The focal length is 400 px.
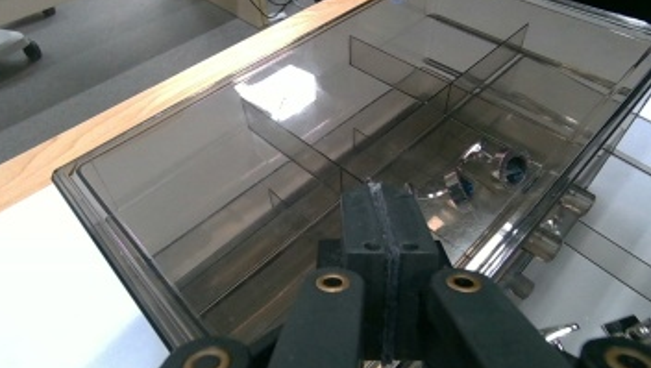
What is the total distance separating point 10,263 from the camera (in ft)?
0.767

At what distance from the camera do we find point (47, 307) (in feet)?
0.715

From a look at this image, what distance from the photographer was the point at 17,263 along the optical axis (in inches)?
9.24

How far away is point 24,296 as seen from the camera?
220mm

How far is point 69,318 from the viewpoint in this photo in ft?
0.711

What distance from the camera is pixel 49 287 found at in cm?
22.8
